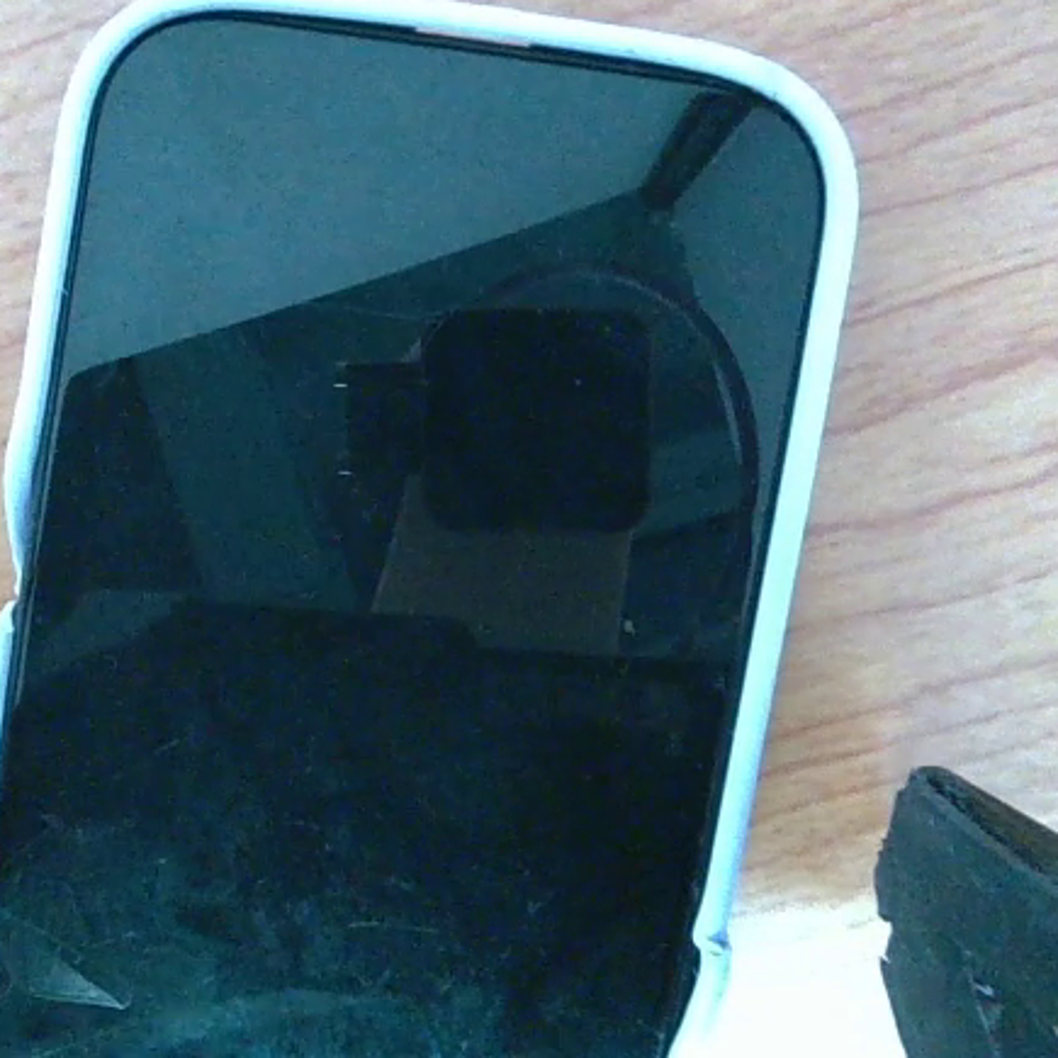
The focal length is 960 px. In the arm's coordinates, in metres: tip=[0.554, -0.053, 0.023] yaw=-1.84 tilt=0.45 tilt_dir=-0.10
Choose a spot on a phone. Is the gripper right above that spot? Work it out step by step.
Phone: at (439, 305)
Where the gripper would land: (434, 793)
Gap right in the picture: about 0.001 m
Gap up in the picture: about 0.049 m
Picture right, in the arm's axes = (cos(yaw), sin(yaw)) = (cos(-1.84), sin(-1.84)) = (-0.266, -0.964)
Picture up, in the arm's axes = (-sin(yaw), cos(yaw)) = (0.964, -0.266)
Move = gap right * picture right + gap up * picture up = 0.001 * (-0.266, -0.964) + 0.049 * (0.964, -0.266) = (0.047, -0.014) m
Goal = tip + move = (0.554, -0.053) + (0.047, -0.014) = (0.601, -0.067) m
Length of the move = sqrt(0.047^2 + (-0.014)^2) = 0.049 m
Lined up (within 0.02 m)? 0.049 >= 0.02, so no
